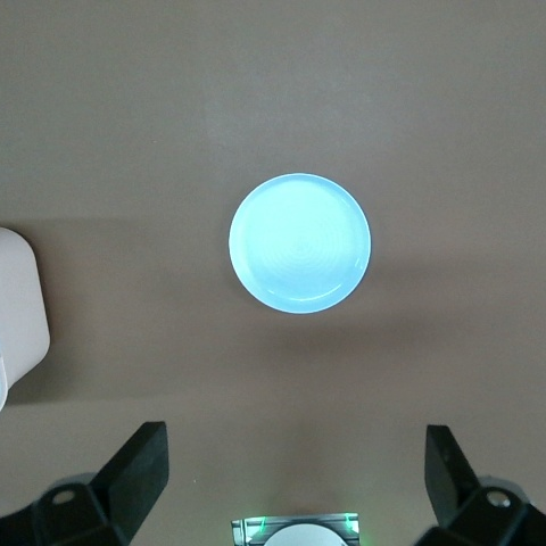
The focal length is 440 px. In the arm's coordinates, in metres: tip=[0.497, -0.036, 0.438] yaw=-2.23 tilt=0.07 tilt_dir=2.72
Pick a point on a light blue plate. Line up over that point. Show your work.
Light blue plate: at (299, 242)
Going straight down, the gripper lands at: (313, 259)
Offset right in the image ~ -0.017 m
Offset up in the image ~ 0.022 m
Image right, in the arm's axes = (cos(yaw), sin(yaw)) = (cos(-2.23), sin(-2.23)) = (-0.612, -0.790)
Image up, in the arm's axes = (-sin(yaw), cos(yaw)) = (0.790, -0.612)
Move = offset right * image right + offset up * image up = -0.017 * (-0.612, -0.790) + 0.022 * (0.790, -0.612) = (0.028, 0.000) m
New position = tip + move = (0.497, -0.036) + (0.028, 0.000) = (0.525, -0.036) m
Length of the move = sqrt(0.028**2 + 0.000**2) = 0.028 m
Lined up before the move (within 0.02 m)? 0.028 >= 0.02, so no
